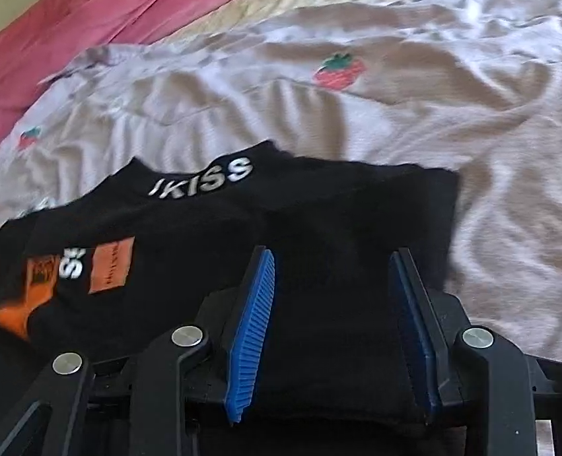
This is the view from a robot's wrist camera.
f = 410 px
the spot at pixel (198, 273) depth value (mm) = 269
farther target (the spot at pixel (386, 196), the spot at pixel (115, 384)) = spot at pixel (386, 196)
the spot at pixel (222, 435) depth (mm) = 190
